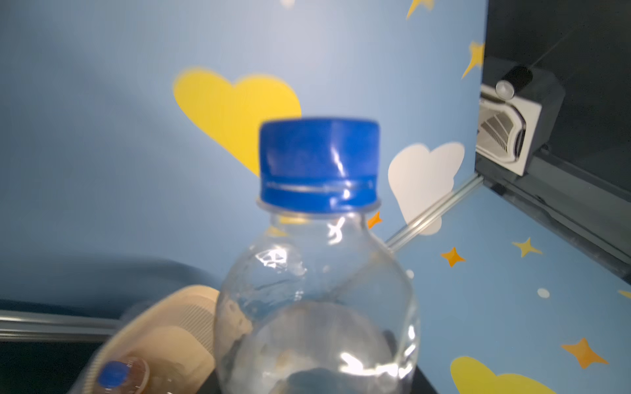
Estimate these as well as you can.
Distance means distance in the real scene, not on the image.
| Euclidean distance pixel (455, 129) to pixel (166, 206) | 0.604m |
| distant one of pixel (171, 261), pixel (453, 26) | pixel (171, 261) |
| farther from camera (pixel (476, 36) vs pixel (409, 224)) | pixel (409, 224) |
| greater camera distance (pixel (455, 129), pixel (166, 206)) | pixel (455, 129) |
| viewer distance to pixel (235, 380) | 0.071m |
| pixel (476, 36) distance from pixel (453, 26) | 0.062m |
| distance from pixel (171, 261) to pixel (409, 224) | 0.647m |
